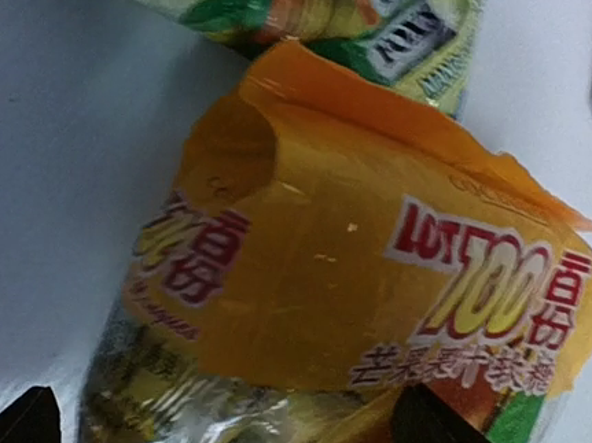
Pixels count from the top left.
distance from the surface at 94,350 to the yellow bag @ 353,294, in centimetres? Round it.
9 cm.
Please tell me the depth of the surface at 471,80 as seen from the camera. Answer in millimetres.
177 mm.
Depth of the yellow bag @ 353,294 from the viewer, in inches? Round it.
3 in.
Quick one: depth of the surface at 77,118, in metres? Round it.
0.11 m.
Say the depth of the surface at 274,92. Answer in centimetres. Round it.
8 cm.
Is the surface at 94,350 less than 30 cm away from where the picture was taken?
Yes.
